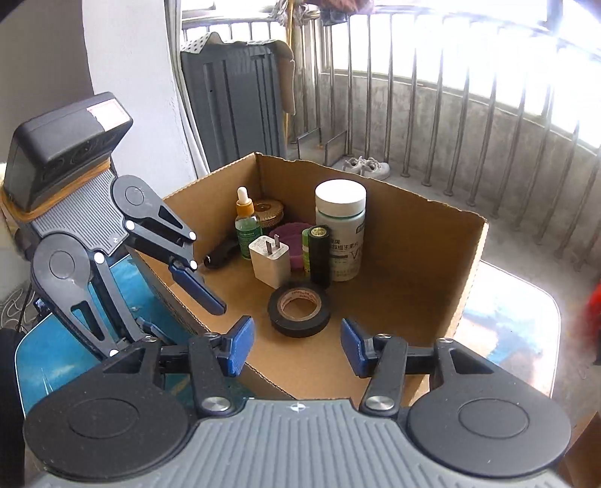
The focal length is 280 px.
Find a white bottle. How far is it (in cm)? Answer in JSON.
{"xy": [340, 229], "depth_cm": 30.7}
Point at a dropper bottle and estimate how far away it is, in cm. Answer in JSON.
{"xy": [246, 225], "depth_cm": 37.3}
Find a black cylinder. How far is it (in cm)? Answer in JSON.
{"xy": [319, 255], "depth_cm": 31.6}
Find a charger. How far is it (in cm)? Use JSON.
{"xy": [269, 261], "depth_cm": 33.0}
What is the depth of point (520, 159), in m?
1.00
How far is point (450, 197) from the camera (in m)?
1.41
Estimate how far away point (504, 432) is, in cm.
3.8
